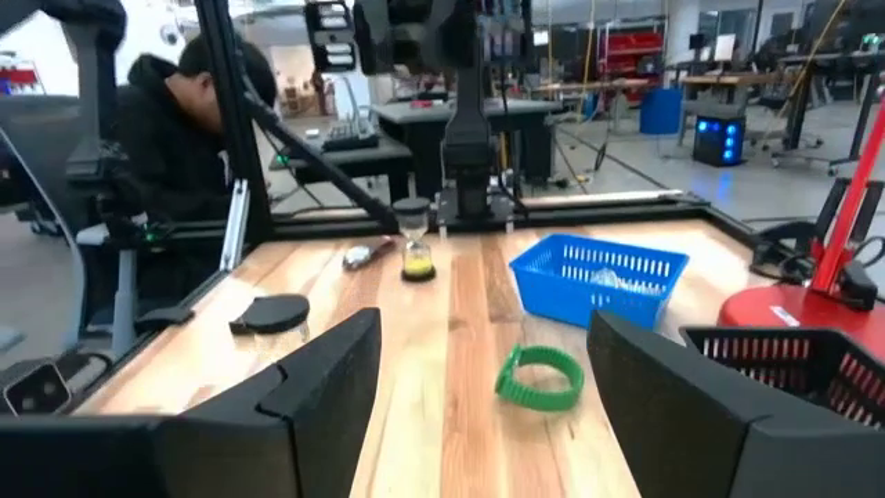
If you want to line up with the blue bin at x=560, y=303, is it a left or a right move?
The blue bin at x=560, y=303? right.
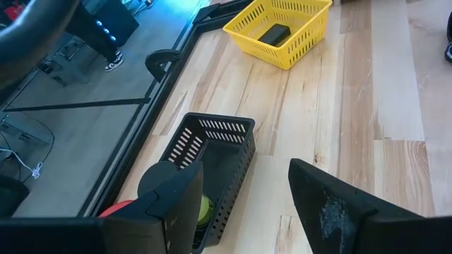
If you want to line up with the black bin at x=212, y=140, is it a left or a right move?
The black bin at x=212, y=140? left.
